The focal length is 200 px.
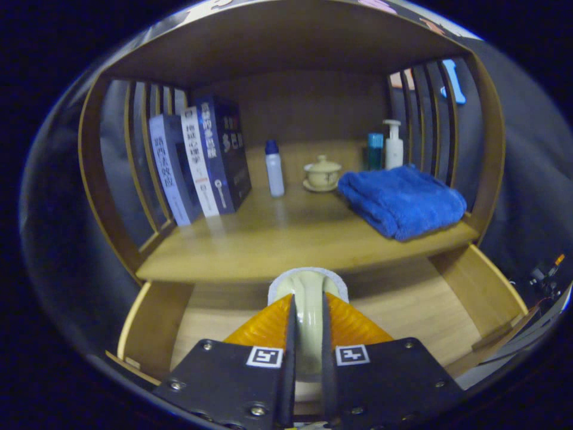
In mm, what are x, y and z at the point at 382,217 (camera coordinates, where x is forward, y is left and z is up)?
(230, -122, -3)

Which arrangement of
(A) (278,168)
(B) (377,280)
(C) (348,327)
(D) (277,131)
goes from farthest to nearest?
(D) (277,131) → (A) (278,168) → (B) (377,280) → (C) (348,327)

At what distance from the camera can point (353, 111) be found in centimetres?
41.5

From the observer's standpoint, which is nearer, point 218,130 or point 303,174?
point 218,130

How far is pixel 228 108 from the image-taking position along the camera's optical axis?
339mm

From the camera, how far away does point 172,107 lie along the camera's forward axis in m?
0.315

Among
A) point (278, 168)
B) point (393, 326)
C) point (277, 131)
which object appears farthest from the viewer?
point (277, 131)

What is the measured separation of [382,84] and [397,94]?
5.5cm

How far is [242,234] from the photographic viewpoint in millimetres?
297

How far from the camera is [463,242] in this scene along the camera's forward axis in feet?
0.640

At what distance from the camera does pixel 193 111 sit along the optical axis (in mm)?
274

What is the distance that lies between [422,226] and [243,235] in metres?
0.255

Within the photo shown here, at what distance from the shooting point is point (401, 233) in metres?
0.212

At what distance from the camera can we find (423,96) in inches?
10.11

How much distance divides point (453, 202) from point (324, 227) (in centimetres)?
20.9

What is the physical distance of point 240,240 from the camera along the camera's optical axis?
0.281 metres

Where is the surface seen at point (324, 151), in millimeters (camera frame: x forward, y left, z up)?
(472, -93, 187)

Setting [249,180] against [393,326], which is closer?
[393,326]

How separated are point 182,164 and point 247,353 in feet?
1.216

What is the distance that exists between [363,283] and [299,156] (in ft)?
1.208

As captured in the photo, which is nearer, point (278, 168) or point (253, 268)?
point (253, 268)

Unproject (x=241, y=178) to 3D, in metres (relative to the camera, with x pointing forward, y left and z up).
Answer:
(0.432, 0.104, 0.094)

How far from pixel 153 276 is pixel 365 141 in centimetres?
56.3
